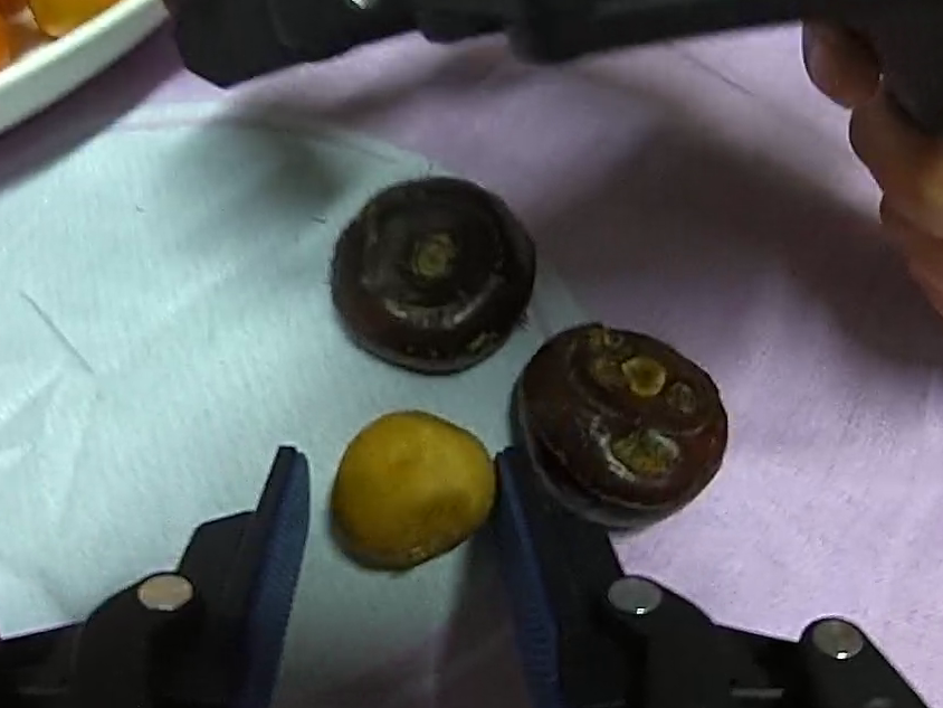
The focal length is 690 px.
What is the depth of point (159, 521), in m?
0.12
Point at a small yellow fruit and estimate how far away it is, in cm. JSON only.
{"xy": [411, 504], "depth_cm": 10.8}
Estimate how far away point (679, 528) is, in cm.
12.8
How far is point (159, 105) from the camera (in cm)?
18.0
